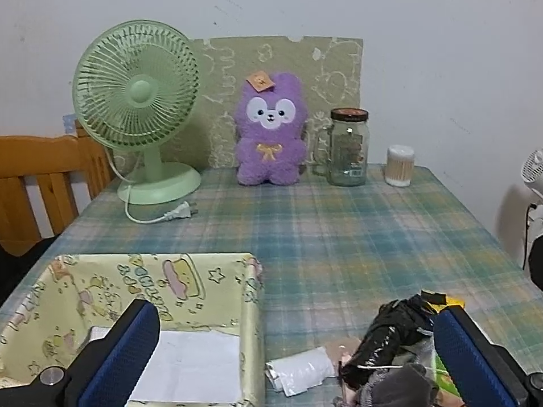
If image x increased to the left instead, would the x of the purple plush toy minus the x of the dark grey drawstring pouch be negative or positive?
positive
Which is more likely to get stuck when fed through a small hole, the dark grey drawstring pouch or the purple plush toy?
the purple plush toy
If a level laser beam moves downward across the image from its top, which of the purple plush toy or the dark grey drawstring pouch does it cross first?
the purple plush toy
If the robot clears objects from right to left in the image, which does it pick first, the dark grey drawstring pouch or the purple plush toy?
the dark grey drawstring pouch
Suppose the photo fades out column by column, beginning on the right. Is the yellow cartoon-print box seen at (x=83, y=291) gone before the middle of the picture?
no
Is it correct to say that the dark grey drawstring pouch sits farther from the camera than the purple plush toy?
no
